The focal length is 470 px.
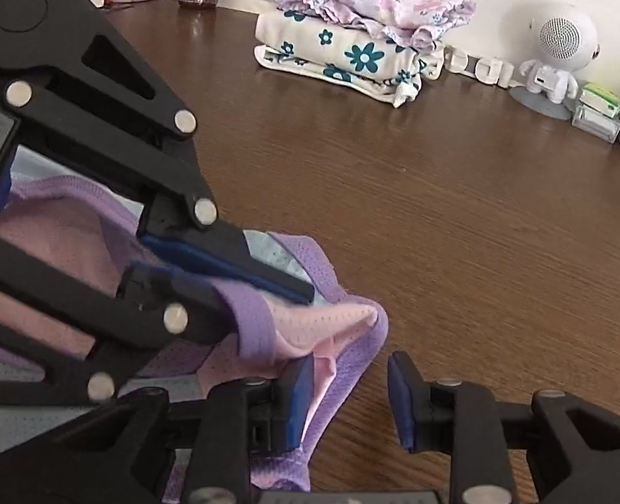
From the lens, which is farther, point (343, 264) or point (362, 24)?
point (362, 24)

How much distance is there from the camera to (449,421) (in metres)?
0.097

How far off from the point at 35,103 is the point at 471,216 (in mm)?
245

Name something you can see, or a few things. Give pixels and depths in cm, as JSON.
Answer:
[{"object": "garment", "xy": [333, 326], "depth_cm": 15.7}]

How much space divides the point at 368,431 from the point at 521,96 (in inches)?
18.54

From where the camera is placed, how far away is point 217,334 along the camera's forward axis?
0.137m

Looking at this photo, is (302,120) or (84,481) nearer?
(84,481)

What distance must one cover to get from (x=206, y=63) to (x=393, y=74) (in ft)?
0.607

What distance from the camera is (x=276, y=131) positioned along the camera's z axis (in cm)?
33.3

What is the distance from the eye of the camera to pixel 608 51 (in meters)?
0.460

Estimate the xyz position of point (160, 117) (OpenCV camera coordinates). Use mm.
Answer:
(-44, -39, 129)

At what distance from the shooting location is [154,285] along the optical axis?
0.121 metres

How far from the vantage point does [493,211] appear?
285 millimetres

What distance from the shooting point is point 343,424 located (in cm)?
16.0

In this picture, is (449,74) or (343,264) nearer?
(343,264)

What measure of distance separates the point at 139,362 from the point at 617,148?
0.521m

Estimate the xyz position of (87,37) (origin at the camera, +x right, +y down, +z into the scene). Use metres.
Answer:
(-0.066, -0.062, 0.116)

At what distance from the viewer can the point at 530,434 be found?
0.273ft
